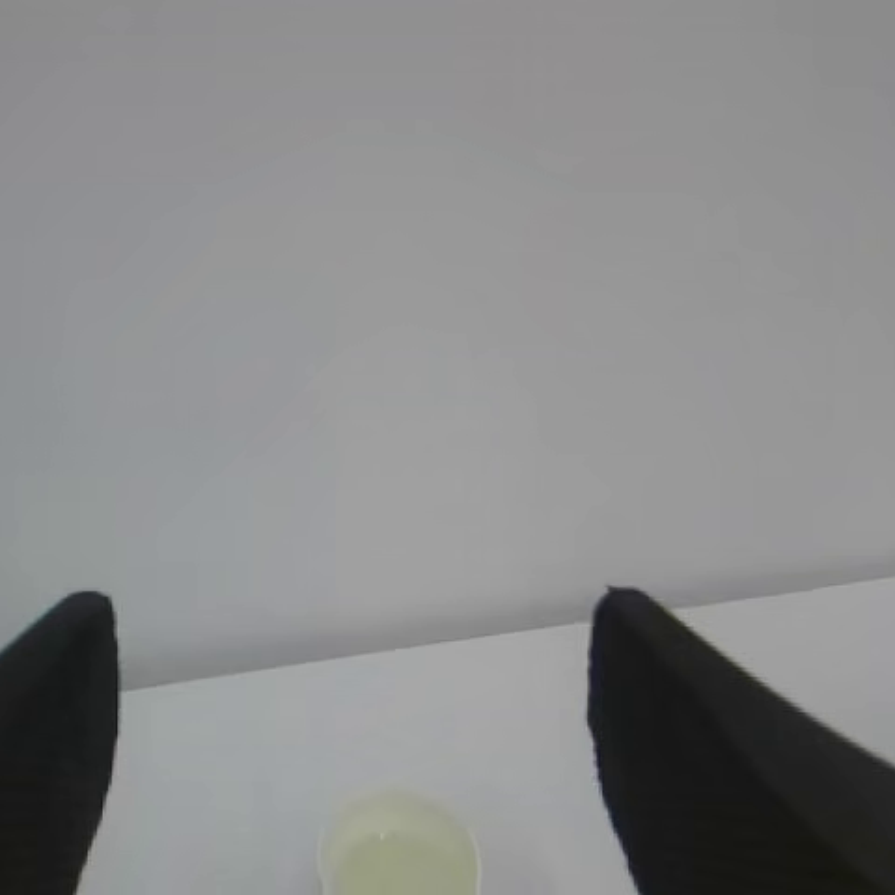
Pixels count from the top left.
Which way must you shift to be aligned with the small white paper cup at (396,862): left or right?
right
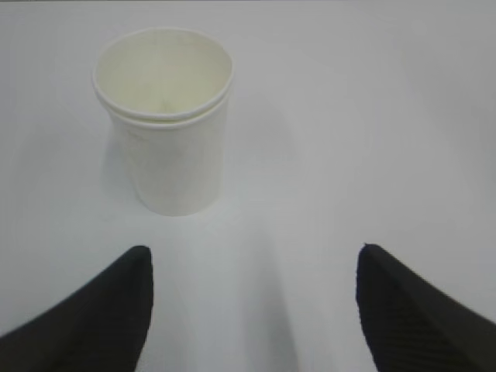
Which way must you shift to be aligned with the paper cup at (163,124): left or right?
left
